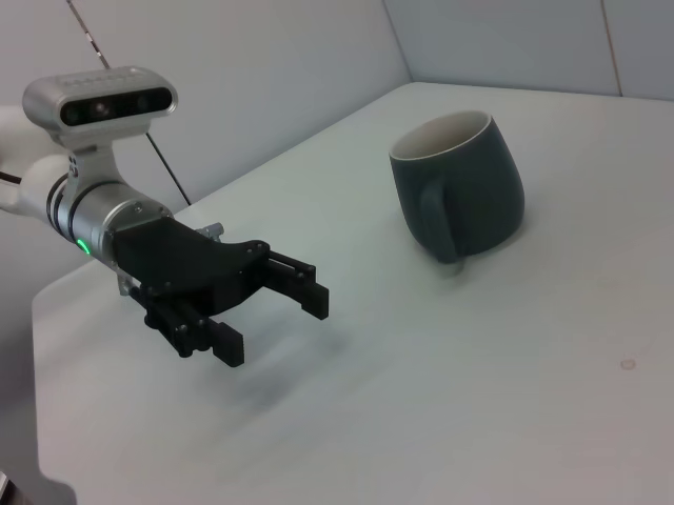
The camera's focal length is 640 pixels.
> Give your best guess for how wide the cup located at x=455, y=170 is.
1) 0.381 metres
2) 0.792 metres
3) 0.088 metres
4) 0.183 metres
3)
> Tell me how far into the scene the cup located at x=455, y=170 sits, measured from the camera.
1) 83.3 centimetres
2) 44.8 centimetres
2)
